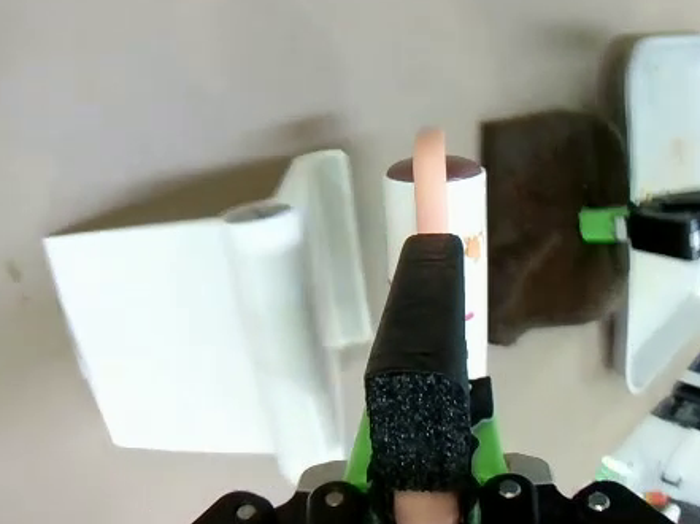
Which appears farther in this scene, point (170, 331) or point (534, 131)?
point (534, 131)

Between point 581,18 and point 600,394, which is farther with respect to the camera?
point 600,394

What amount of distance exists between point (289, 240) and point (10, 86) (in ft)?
0.432

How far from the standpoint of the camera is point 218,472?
11.45 inches

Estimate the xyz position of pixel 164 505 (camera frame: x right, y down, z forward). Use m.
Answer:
(-0.098, 0.128, 0.273)

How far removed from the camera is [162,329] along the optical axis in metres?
0.216

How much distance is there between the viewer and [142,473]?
0.263m

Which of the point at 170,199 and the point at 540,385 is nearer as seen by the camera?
the point at 170,199

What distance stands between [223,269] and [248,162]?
0.083m

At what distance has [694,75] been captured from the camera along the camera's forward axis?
0.569 meters

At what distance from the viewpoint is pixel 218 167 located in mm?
258

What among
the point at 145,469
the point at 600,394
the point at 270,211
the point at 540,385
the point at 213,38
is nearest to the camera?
the point at 270,211

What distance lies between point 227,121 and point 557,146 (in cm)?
25.4

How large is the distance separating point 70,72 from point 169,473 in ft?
0.647

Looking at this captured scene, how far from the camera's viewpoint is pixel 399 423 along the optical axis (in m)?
0.102

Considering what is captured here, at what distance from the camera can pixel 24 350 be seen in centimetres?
21.8

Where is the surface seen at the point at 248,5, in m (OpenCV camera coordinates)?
(-0.049, -0.119, 0.248)

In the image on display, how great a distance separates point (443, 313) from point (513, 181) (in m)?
0.275

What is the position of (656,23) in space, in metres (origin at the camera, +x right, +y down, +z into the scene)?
(0.311, -0.243, 0.493)

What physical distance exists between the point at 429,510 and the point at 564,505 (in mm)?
26

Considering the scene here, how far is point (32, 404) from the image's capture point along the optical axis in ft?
0.733

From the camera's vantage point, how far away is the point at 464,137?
13.85 inches

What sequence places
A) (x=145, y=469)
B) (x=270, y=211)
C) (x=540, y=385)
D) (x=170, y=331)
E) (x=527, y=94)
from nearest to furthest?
(x=270, y=211) < (x=170, y=331) < (x=145, y=469) < (x=527, y=94) < (x=540, y=385)
